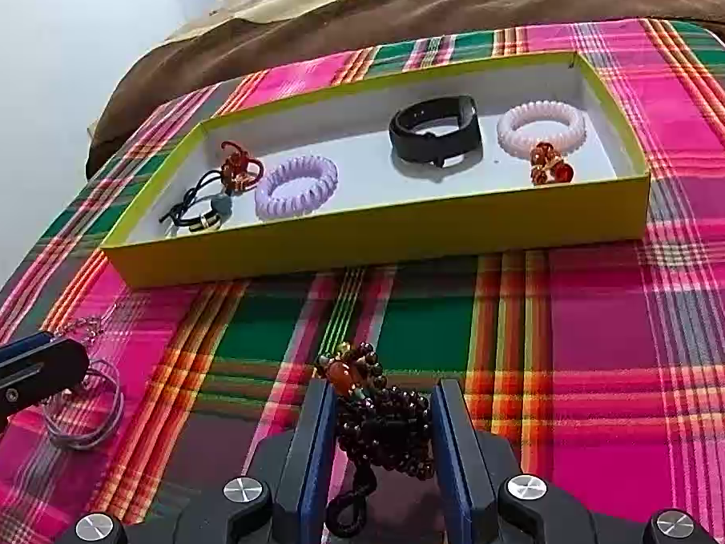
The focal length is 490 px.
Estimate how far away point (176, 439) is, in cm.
18.3
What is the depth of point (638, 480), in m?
0.126
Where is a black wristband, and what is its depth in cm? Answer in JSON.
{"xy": [420, 147], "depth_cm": 26.5}
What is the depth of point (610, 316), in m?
0.172
